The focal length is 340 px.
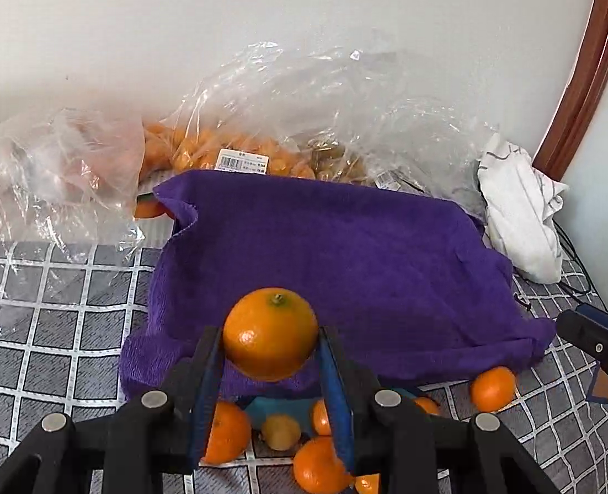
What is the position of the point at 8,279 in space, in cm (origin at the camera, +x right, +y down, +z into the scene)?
(-25.3, 2.8, 20.9)

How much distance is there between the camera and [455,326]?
29.9 cm

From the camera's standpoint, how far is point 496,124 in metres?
0.531

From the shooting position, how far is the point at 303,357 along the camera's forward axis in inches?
4.26

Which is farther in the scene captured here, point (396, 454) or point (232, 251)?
point (232, 251)

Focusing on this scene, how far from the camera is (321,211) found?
0.363 meters

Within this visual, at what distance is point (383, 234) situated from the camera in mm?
373

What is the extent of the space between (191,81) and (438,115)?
327 millimetres

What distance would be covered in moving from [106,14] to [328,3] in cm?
27.6

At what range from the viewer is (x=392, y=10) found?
1.202ft

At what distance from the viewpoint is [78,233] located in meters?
0.253

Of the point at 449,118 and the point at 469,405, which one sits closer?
the point at 469,405

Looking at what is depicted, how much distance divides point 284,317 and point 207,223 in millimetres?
226

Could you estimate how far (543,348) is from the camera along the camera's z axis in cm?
28.0

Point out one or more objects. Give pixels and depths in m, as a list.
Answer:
- purple towel [330,263]: 0.321 m
- small yellowish fruit [281,431]: 0.190 m
- orange mandarin [271,333]: 0.102 m

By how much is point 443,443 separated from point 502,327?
0.290 meters

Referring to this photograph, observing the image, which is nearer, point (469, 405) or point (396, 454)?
point (396, 454)

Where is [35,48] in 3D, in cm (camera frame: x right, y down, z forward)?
(-33.9, -26.3, 27.8)
